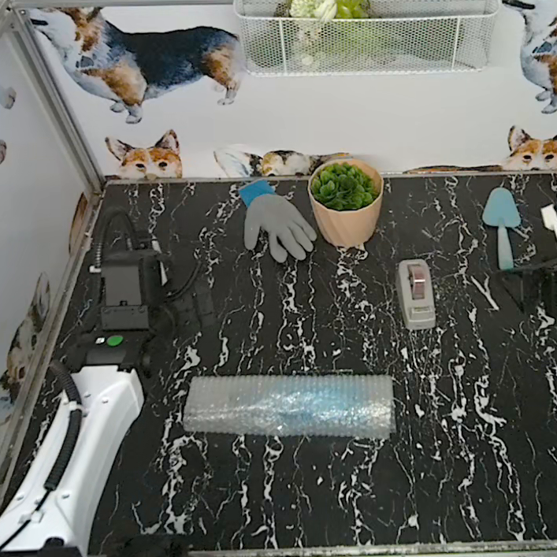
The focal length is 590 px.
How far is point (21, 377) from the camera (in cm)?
99.7
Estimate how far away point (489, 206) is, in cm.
117.6
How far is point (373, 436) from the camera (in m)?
0.88
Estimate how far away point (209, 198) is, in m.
1.21
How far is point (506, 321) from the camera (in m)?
1.02
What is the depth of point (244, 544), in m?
0.80
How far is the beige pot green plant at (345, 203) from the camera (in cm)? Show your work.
Edges: (345, 159), (345, 247)
Real size ≈ 16.5 cm
Apparent size = 247 - 159 = 88 px
Depth = focal length × real size / apparent size = 590 × 16.5 / 88 = 110.6 cm
